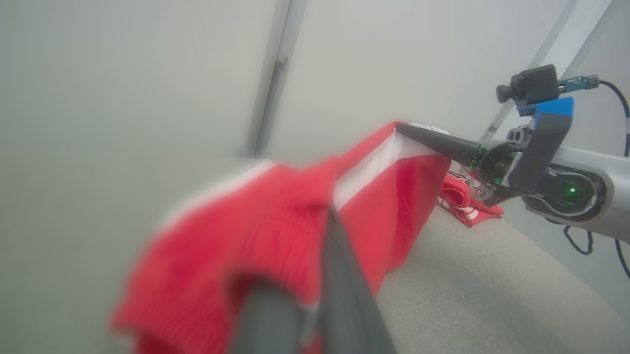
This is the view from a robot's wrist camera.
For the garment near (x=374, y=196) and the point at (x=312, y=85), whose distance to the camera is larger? point at (x=312, y=85)
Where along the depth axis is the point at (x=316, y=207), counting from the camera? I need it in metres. 0.073
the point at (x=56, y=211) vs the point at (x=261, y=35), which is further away point at (x=261, y=35)
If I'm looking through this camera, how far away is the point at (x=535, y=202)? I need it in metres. 0.213
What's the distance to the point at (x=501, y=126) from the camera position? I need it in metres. 1.201
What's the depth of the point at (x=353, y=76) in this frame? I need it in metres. 0.724
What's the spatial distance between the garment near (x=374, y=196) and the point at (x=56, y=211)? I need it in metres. 0.288
